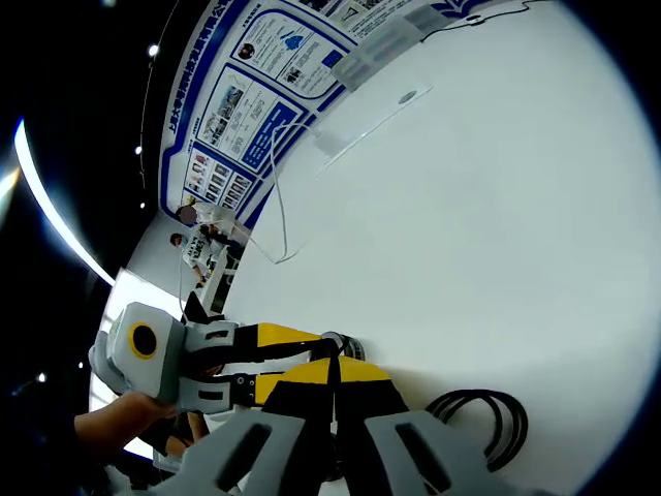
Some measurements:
Distance from camera to the point at (x=318, y=233) minus distance to the point at (x=461, y=375): what is it? Answer in millimeters. Roughly is fine.
Answer: 209 mm
How far does the camera sit from the point at (x=453, y=91)? Answer in millimeters. Roughly is fine.
Answer: 184 mm
how far away is the point at (x=365, y=240) from the point at (x=318, y=233)
Answer in millimeters. Roughly is fine.
Answer: 105 mm
For my depth test, please say which of the point at (x=240, y=154) and the point at (x=442, y=144) is the farther object.
Answer: the point at (x=240, y=154)
Camera-wise, the point at (x=365, y=240) or the point at (x=364, y=348), which is closer?
Answer: the point at (x=364, y=348)
